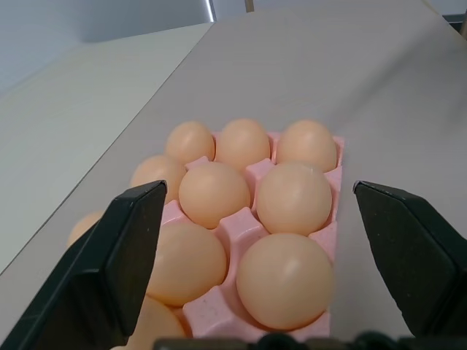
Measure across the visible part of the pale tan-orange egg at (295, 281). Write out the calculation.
True span ≈ 3.9 cm
Edge pixels: (236, 281), (333, 281)
Span in the image = 333 - 236 = 97 px
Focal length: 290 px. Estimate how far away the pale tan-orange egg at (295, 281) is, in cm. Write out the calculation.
Depth = focal length * true span / span in the image = 290 * 3.9 / 97 = 11.7 cm
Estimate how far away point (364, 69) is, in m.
0.311
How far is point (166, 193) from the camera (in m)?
0.101
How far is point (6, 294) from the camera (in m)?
0.182
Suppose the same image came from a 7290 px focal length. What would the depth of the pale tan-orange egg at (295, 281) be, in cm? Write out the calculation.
Depth = focal length * true span / span in the image = 7290 * 3.9 / 97 = 293.1 cm
